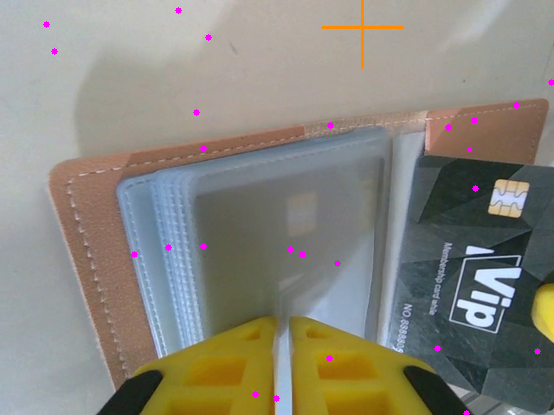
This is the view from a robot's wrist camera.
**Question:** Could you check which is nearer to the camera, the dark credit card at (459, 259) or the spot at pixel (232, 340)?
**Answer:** the spot at pixel (232, 340)

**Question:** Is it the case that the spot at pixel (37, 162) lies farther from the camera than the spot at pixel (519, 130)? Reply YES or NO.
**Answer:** NO

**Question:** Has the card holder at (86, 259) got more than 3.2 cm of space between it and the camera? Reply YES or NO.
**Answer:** YES

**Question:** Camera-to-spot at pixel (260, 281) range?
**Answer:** 8.3 cm

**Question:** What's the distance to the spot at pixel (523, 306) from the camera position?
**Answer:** 10.0 cm

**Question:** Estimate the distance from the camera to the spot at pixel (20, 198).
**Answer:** 6.7 cm

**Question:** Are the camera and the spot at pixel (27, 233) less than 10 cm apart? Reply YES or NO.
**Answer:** YES

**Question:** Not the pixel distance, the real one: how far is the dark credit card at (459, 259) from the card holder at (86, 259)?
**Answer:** 10.5 cm

